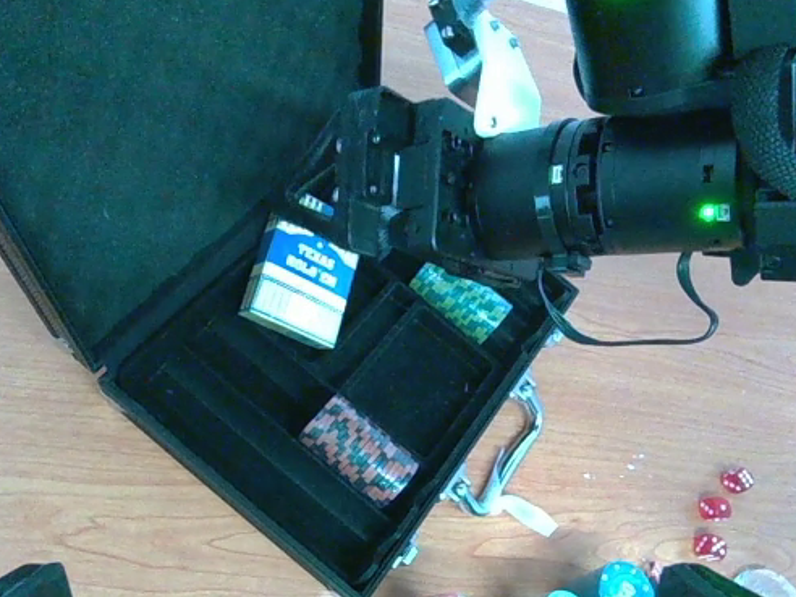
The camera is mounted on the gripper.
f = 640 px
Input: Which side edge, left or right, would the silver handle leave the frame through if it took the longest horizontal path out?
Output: left
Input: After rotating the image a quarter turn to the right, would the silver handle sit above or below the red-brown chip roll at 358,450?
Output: below
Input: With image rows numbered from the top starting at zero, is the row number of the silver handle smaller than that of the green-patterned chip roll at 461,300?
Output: no
